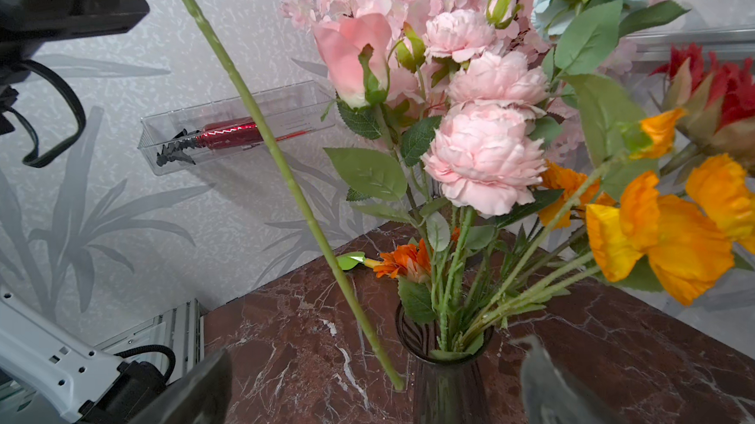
Relative to the gripper, the vase at (445,396) is on the right.
Aiming the end effector at the vase at (445,396) requires, in the camera image, a move down.
